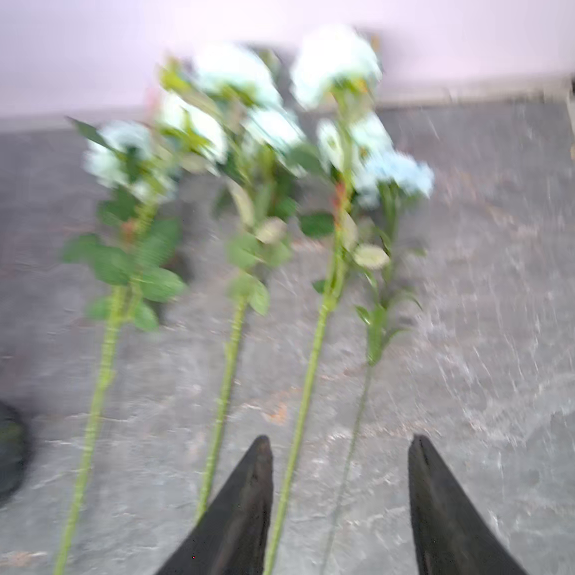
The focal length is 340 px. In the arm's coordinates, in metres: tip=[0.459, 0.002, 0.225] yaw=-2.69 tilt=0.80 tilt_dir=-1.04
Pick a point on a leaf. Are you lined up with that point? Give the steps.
Leaf: pixel (163, 284)
Going straight down, the gripper lands at: (355, 415)
Gap right in the image ≈ -0.186 m
Gap up in the image ≈ 0.108 m
Image right, in the arm's axes = (cos(yaw), sin(yaw)) = (cos(-2.69), sin(-2.69)) = (-0.900, -0.436)
Image up, in the arm's axes = (-sin(yaw), cos(yaw)) = (0.436, -0.900)
Move = gap right × image right + gap up × image up = -0.186 × (-0.900, -0.436) + 0.108 × (0.436, -0.900) = (0.214, -0.016) m
New position = tip + move = (0.459, 0.002) + (0.214, -0.016) = (0.673, -0.014) m
Distance to move = √(0.214² + (-0.016)²) = 0.215 m
Lined up (within 0.02 m)? 0.215 ≥ 0.02, so no
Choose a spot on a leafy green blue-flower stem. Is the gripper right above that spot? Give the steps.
Leafy green blue-flower stem: pixel (340, 255)
Going straight down, the gripper lands at: (355, 415)
Gap right in the image ≈ -0.013 m
Gap up in the image ≈ 0.127 m
Image right, in the arm's axes = (cos(yaw), sin(yaw)) = (cos(-2.69), sin(-2.69)) = (-0.900, -0.436)
Image up, in the arm's axes = (-sin(yaw), cos(yaw)) = (0.436, -0.900)
Move = gap right × image right + gap up × image up = -0.013 × (-0.900, -0.436) + 0.127 × (0.436, -0.900) = (0.067, -0.109) m
New position = tip + move = (0.459, 0.002) + (0.067, -0.109) = (0.526, -0.107) m
Distance to move = √(0.067² + (-0.109)²) = 0.128 m
Lined up (within 0.02 m)? 0.128 ≥ 0.02, so no
